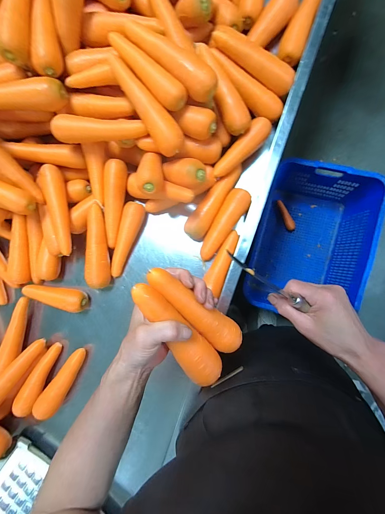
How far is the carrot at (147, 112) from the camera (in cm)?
40.3
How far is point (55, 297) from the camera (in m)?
0.52
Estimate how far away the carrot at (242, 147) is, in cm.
46.4
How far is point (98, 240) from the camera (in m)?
0.49
